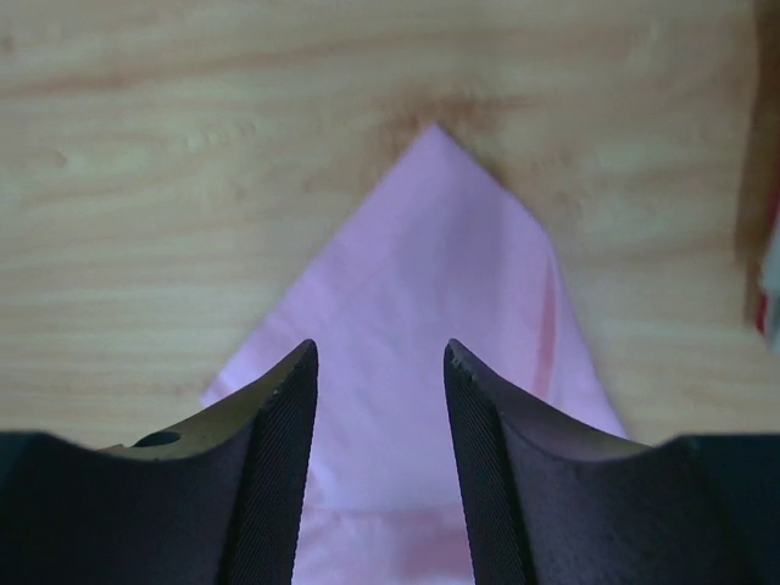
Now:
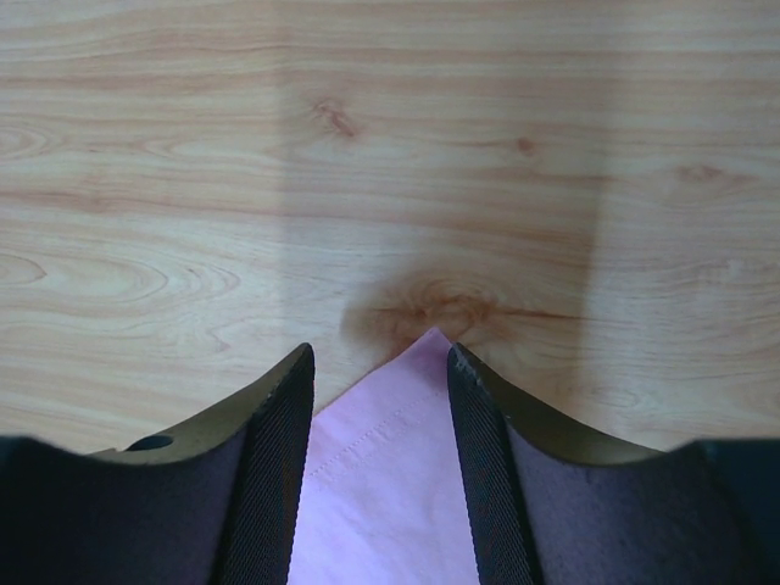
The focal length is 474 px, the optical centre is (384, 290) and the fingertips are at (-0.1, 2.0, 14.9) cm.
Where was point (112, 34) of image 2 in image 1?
out of view
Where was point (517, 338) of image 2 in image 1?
[498, 127]
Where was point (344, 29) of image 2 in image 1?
out of view
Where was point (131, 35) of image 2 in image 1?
out of view
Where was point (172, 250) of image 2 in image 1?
[189, 110]
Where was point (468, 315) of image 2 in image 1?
[455, 110]
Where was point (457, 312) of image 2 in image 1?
[445, 110]
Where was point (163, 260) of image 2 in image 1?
[182, 121]
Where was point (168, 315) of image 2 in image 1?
[190, 174]
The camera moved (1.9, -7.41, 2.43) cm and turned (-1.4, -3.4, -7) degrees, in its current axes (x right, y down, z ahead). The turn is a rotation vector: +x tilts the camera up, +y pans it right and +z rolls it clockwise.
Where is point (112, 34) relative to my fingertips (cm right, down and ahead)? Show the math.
Match in image 1: out of view, so can't triangulate
Depth ≈ 16.0 cm
Right of the camera ≈ -9.3 cm
Down from the camera ≈ -8.8 cm
Offset = (right, down, depth) - fingertips = (-9.3, -8.8, 16.0) - (-0.1, 2.0, 14.9) = (-9.2, -10.8, 1.1) cm
If I closed now, would that point be between the fingertips? no
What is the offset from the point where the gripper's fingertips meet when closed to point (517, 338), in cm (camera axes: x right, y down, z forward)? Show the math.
Match in image 1: (498, 127)
Lens distortion: small
Corrected for the turn = (498, 127) rotated by (1.4, 3.4, 7) degrees = (550, 128)
Parallax in y = 128 - 338 = -210 px
Pixels from centre = 128 - 290 = -162 px
Depth = (focal length · move down - pixels from centre · move ahead) / parallax = (474 · (-7.41) - (-162) · 2.43) / (-210) = (-3512.34 - (-393.66)) / (-210) = -3118.68 / (-210) = 14.9 cm
Right of the camera = (x - centre x) · depth / focal length = (517 - 384) · 14.9 / 474 = 4.2 cm
Down from the camera = (y - centre y) · depth / focal length = (338 - 290) · 14.9 / 474 = 1.5 cm
Offset = (right, down, depth) - fingertips = (4.2, 1.5, 14.9) - (-0.1, 2.0, 14.9) = (4.3, -0.5, 0.0) cm
If I closed now, would that point be between the fingertips? maybe
